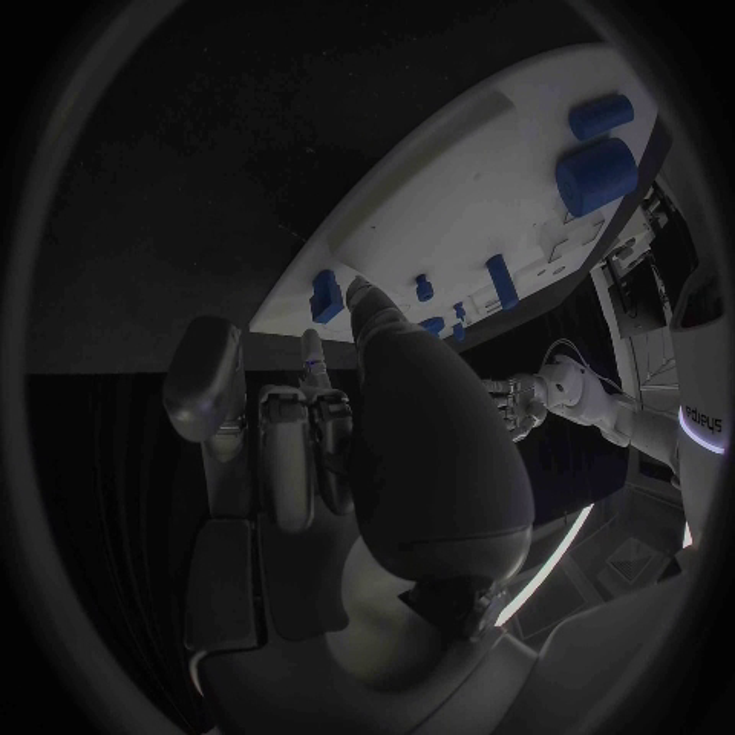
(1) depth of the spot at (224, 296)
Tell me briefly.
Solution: Depth: 0.136 m.
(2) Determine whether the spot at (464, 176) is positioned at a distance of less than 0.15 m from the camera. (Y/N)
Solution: Y
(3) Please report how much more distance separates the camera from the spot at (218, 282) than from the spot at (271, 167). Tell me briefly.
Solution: 0.048 m, approximately.
